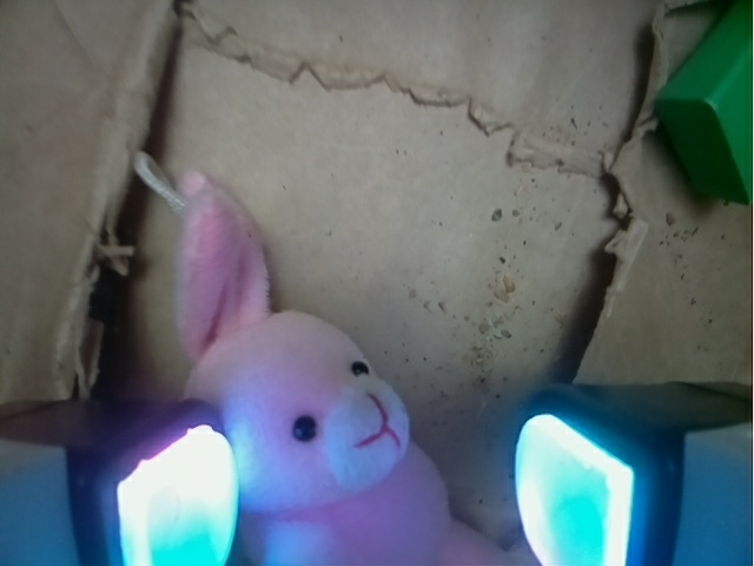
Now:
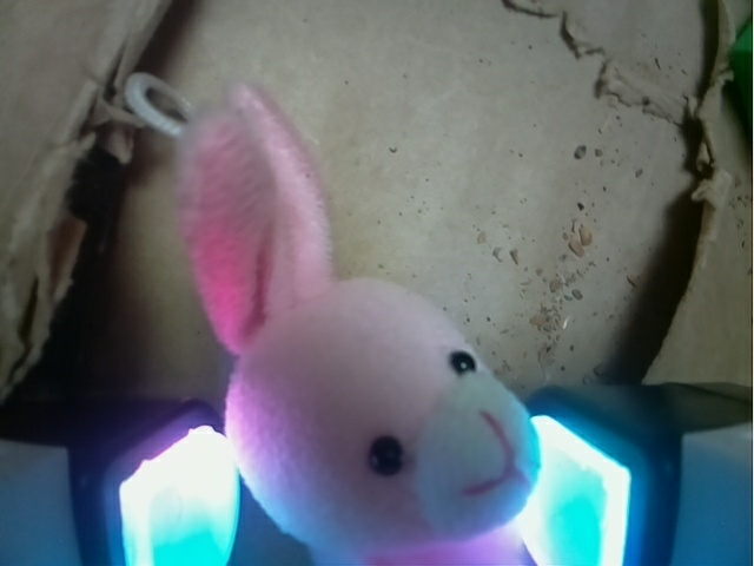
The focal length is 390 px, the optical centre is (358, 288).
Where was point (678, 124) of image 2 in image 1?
[596, 177]
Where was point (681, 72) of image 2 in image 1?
[601, 123]
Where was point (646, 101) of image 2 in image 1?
[560, 163]
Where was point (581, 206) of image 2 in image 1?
[503, 260]
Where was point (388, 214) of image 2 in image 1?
[330, 284]
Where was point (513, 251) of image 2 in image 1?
[441, 303]
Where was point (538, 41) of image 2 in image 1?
[449, 127]
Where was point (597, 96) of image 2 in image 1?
[510, 164]
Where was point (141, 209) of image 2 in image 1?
[144, 296]
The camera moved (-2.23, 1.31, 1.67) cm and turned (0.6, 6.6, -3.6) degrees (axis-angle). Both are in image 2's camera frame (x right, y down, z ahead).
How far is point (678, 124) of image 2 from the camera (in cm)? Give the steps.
Match in image 1: (596, 177)
Lens distortion: too large to triangulate
Depth by eye ≈ 7.7 cm
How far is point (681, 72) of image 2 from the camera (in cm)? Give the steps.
Match in image 1: (601, 123)
Lens distortion: too large to triangulate
Depth by eye ≈ 7.6 cm
